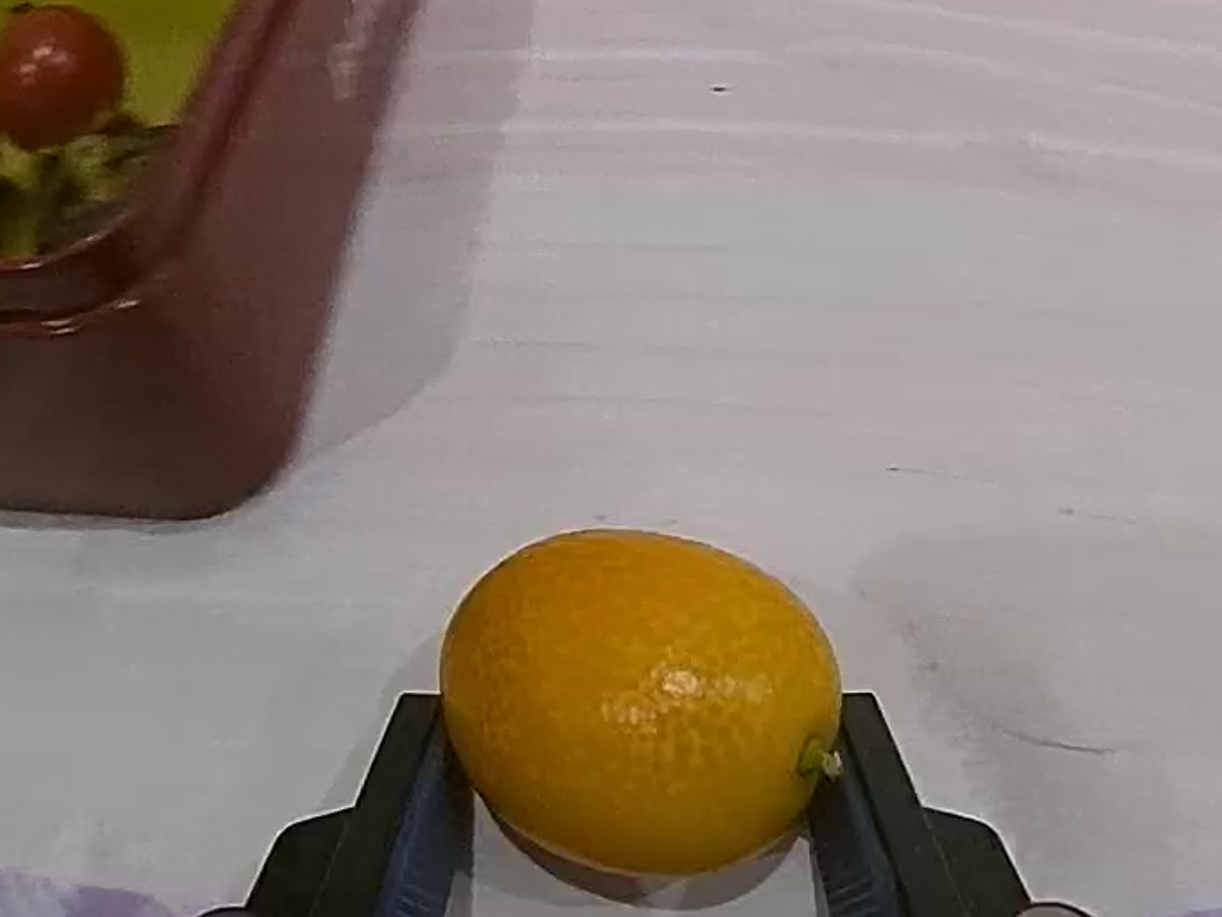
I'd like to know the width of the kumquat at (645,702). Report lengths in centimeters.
Roughly 4 centimeters
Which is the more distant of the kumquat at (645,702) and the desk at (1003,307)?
The desk
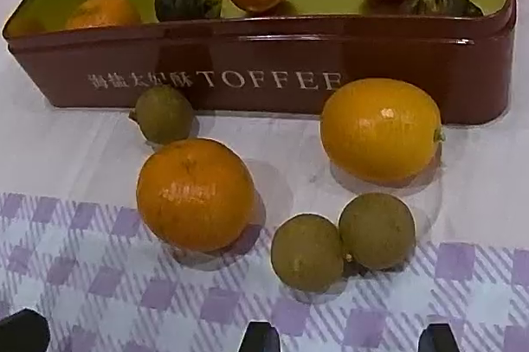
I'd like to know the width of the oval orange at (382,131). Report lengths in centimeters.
Roughly 4 centimeters
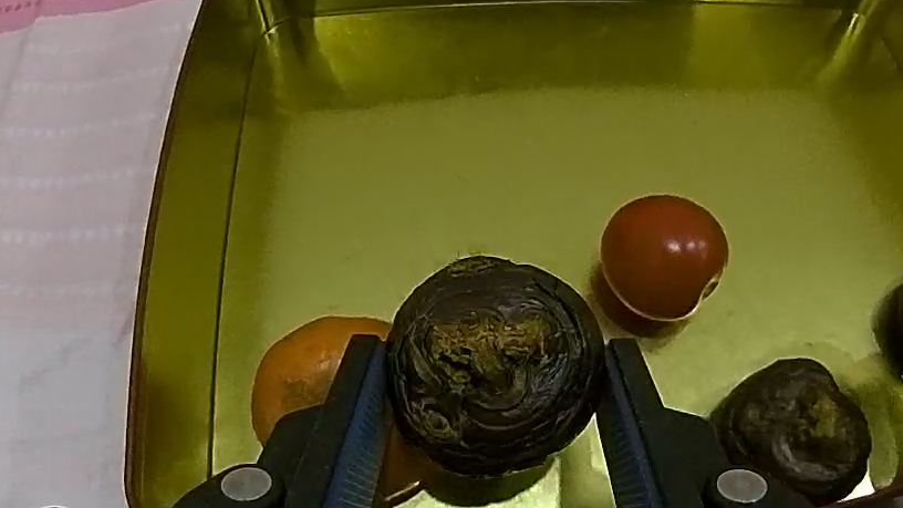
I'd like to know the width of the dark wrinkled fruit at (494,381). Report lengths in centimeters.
Roughly 4 centimeters
